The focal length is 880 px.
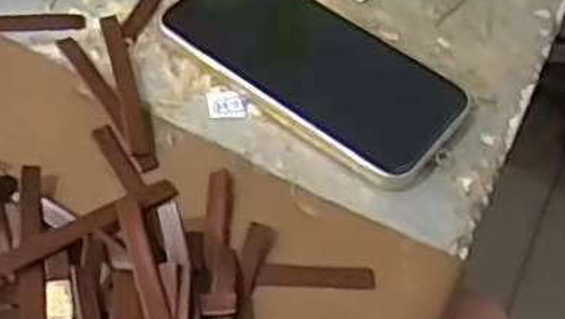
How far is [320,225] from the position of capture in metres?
0.408

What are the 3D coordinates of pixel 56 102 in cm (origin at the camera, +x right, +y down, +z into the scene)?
(-11.3, -2.8, 43.6)

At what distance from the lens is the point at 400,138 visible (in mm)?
433

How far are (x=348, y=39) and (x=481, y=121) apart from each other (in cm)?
8.1

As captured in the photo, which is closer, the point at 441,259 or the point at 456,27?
the point at 441,259

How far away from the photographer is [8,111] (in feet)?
1.414

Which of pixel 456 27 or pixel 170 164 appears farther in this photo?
pixel 456 27

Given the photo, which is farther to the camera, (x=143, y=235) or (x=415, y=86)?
(x=415, y=86)

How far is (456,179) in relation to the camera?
43.7 cm

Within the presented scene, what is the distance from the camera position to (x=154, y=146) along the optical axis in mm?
428

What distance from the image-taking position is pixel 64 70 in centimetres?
44.7

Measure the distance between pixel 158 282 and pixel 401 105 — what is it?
0.510 feet

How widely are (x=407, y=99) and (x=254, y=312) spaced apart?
0.454 feet

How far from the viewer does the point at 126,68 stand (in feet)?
1.459

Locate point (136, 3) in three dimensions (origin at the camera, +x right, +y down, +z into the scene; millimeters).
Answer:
(-81, -86, 482)

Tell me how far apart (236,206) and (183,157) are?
1.48 inches

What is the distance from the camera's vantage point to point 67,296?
362mm

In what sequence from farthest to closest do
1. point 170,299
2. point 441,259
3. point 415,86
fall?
1. point 415,86
2. point 441,259
3. point 170,299

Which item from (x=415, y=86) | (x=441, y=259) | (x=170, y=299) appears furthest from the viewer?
(x=415, y=86)

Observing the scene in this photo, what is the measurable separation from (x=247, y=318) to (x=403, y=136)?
12.2 cm

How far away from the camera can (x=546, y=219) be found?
51.47 inches

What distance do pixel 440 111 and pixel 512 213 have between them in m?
0.908

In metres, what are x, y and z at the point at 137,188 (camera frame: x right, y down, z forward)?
(-0.068, 0.013, 0.414)
